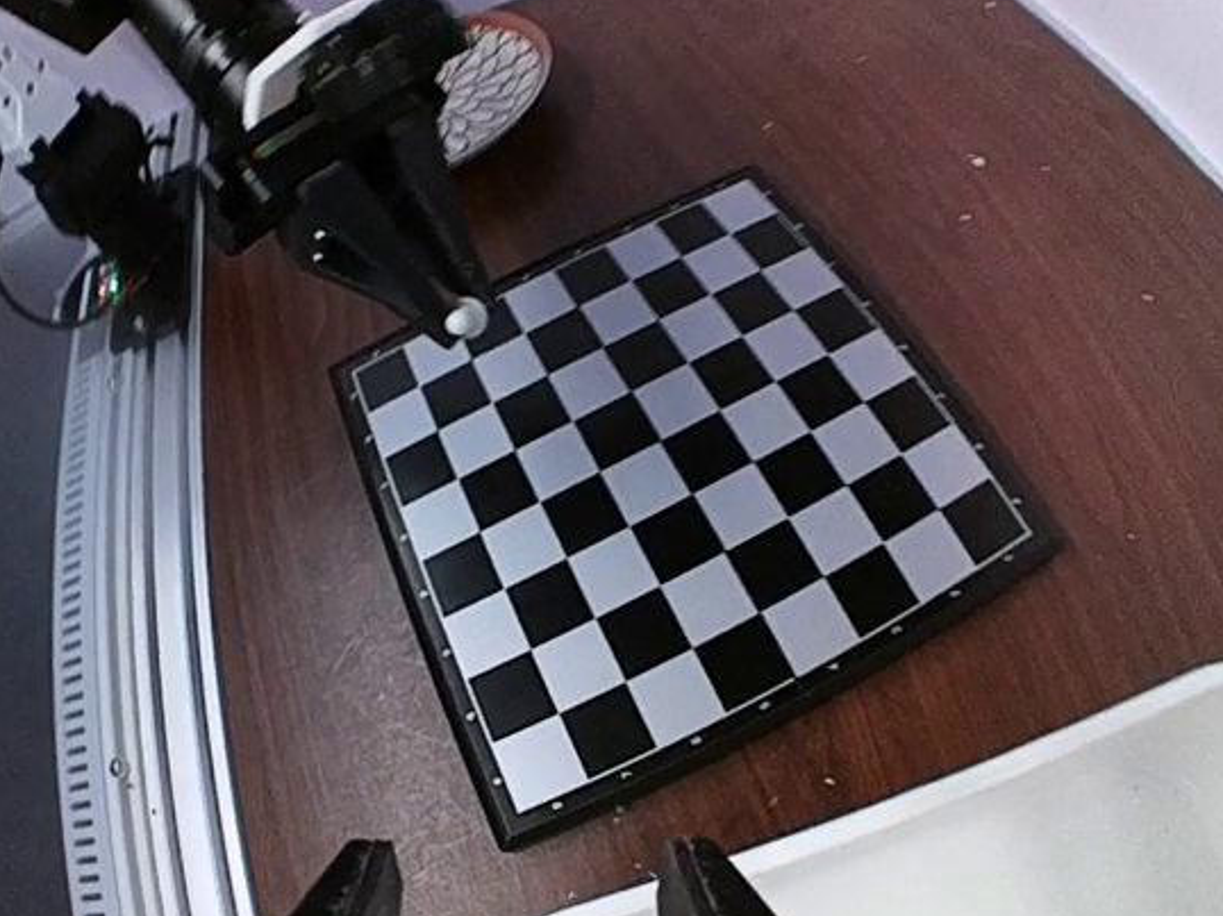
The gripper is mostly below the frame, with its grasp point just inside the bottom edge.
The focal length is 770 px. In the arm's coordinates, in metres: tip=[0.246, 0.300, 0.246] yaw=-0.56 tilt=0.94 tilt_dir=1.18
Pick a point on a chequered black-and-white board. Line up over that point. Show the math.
Chequered black-and-white board: pixel (694, 489)
Spot straight below the gripper: (658, 858)
Error right in the picture ≈ 0.029 m
Error up in the picture ≈ 0.160 m
Picture right, in the arm's axes = (cos(yaw), sin(yaw)) = (cos(-0.56), sin(-0.56)) = (0.847, -0.531)
Picture up, in the arm's axes = (-sin(yaw), cos(yaw)) = (0.531, 0.847)
Move = error right × picture right + error up × picture up = 0.029 × (0.847, -0.531) + 0.160 × (0.531, 0.847) = (0.110, 0.120) m
Goal = tip + move = (0.246, 0.300) + (0.110, 0.120) = (0.356, 0.420) m
Length of the move = √(0.110² + 0.120²) = 0.163 m
Lined up to begin with (within 0.02 m)? 0.163 ≥ 0.02, so no
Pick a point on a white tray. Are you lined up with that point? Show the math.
White tray: pixel (1042, 883)
Spot straight below the gripper: (658, 858)
Error right in the picture ≈ 0.165 m
Error up in the picture ≈ -0.037 m
Picture right, in the arm's axes = (cos(yaw), sin(yaw)) = (cos(-0.56), sin(-0.56)) = (0.847, -0.531)
Picture up, in the arm's axes = (-sin(yaw), cos(yaw)) = (0.531, 0.847)
Move = error right × picture right + error up × picture up = 0.165 × (0.847, -0.531) + (-0.037) × (0.531, 0.847) = (0.120, -0.119) m
Goal = tip + move = (0.246, 0.300) + (0.120, -0.119) = (0.366, 0.181) m
Length of the move = √(0.120² + (-0.119)²) = 0.169 m
Lined up (within 0.02 m)? 0.169 ≥ 0.02, so no
